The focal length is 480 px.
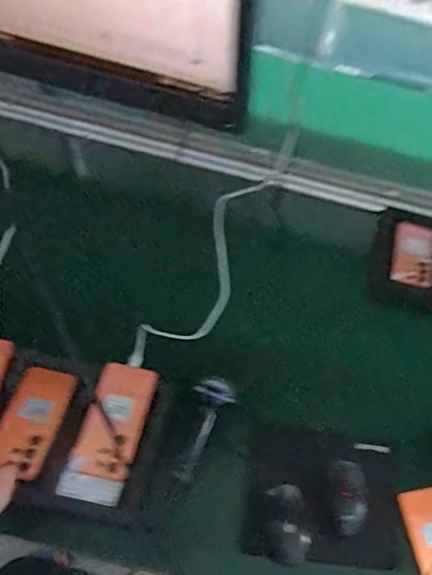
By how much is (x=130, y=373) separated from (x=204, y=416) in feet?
0.426

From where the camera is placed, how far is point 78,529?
2.107ft

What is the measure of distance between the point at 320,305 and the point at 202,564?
44.3 centimetres

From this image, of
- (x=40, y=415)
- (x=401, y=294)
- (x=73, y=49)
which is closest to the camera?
(x=73, y=49)

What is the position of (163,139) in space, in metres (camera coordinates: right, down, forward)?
(-0.099, -0.297, 1.118)

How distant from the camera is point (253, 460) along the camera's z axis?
0.683m

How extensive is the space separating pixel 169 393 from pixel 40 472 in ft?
0.675

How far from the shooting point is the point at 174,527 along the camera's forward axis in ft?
2.107

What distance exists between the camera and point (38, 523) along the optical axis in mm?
642

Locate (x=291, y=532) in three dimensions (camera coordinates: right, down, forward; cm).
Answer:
(10.7, 35.2, 62.6)

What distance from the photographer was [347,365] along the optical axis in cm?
77.6

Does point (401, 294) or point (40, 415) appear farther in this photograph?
point (401, 294)

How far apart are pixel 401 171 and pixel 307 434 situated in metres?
0.649

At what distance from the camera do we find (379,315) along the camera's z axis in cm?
84.6

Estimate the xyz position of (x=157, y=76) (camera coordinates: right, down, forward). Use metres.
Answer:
(-0.047, -0.179, 0.478)

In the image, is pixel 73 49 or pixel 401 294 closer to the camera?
pixel 73 49

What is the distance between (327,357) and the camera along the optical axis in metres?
0.769

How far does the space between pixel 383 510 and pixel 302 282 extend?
1.256ft

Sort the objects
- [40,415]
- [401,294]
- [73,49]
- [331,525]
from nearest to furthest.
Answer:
[73,49], [331,525], [40,415], [401,294]

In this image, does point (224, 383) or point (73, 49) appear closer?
point (73, 49)

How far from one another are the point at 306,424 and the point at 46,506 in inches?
15.27

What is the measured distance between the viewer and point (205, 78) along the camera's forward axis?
0.465 metres

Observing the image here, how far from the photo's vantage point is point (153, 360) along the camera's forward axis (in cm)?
74.5
